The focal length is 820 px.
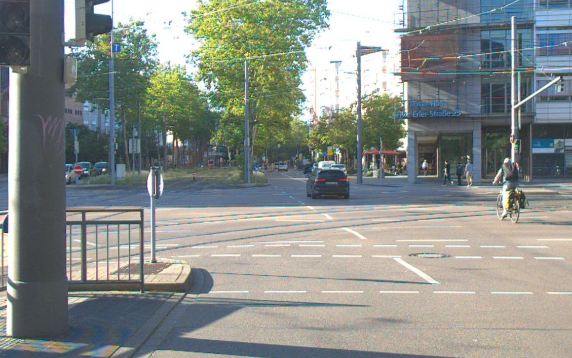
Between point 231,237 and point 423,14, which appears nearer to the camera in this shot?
point 231,237

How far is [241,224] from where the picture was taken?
21.5m

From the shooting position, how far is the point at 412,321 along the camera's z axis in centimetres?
814

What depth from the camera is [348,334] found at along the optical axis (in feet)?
24.8

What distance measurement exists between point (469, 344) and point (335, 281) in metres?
3.90

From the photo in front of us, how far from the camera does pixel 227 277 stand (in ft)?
37.4

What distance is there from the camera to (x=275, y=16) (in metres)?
64.8

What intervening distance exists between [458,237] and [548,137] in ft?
155

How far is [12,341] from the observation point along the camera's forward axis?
7.35 m

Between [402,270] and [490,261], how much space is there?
199cm

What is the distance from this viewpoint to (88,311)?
8.72 meters

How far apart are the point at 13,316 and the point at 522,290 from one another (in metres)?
5.98

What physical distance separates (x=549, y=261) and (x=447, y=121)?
5088 centimetres

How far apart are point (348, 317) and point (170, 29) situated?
69.3 feet

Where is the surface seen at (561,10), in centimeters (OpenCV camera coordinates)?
(2022, -1177, 5900)

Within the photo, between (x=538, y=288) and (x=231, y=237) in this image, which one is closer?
(x=538, y=288)

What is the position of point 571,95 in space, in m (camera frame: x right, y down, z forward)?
(21.00, -5.83, 59.04)

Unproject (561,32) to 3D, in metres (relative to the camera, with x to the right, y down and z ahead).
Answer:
(20.24, -10.26, 59.04)

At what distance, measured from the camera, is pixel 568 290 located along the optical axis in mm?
10259

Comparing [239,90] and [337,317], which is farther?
[239,90]

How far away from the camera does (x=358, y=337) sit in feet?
24.4

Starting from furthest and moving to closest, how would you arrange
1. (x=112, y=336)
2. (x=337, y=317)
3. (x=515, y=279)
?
(x=515, y=279), (x=337, y=317), (x=112, y=336)

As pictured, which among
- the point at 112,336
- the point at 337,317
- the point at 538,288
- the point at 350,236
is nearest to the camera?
the point at 112,336
